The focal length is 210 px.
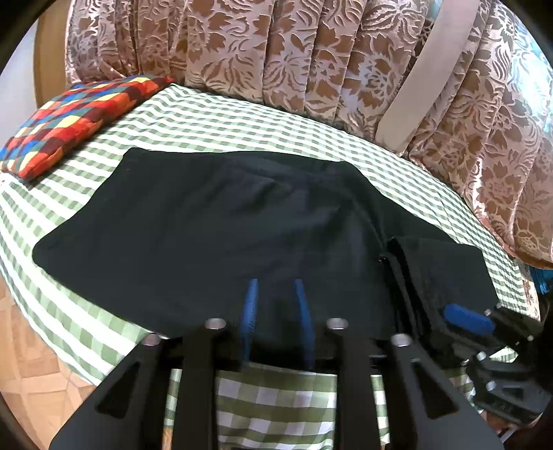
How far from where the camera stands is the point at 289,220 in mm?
222

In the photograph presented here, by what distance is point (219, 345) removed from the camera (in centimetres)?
7.5

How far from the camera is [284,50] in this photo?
0.339 metres

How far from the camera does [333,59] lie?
0.328 meters

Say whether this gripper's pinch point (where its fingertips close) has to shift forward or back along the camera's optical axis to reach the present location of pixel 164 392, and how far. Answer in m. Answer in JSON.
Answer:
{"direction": "back", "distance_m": 0.080}

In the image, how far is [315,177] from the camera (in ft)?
0.818

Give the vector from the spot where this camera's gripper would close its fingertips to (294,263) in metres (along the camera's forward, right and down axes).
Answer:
(0.063, 0.017, -0.006)

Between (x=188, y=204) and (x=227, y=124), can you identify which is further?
(x=227, y=124)

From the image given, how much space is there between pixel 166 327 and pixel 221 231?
10.0 centimetres

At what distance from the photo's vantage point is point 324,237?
218 millimetres

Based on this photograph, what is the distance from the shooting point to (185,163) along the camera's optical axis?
0.798 feet

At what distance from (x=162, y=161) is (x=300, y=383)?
29.0 cm

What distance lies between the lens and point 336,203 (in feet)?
0.796

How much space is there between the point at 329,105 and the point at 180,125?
337mm

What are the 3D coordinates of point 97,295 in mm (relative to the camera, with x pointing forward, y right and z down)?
(132, -157, 56)

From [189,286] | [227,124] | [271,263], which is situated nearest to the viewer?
[189,286]

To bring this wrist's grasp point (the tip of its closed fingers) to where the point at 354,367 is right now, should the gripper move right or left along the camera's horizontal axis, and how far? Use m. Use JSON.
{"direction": "right", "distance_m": 0.025}

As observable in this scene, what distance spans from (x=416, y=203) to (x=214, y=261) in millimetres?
391

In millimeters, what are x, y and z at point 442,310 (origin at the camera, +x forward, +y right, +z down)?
(150, 162, 77)

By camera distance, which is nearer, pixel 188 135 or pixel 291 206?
pixel 291 206

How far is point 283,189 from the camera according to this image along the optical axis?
0.771 feet

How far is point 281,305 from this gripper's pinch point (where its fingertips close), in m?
0.045

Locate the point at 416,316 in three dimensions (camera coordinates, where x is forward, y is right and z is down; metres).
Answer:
(0.163, 0.136, 0.082)

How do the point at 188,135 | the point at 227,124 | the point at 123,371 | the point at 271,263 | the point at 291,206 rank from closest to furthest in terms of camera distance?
1. the point at 123,371
2. the point at 271,263
3. the point at 291,206
4. the point at 188,135
5. the point at 227,124

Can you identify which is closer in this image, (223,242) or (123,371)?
(123,371)

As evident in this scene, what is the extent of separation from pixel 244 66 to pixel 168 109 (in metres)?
0.202

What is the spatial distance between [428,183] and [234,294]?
529mm
